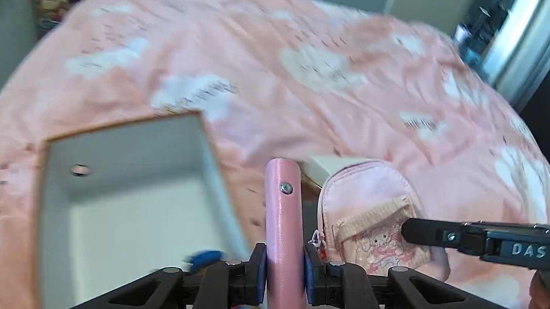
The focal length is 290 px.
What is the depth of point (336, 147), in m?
0.507
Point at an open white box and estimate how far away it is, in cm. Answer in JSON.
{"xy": [133, 203], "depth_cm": 36.1}
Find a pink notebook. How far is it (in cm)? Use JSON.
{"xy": [284, 234], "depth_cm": 13.7}
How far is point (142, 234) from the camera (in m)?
0.340
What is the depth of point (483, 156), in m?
0.441
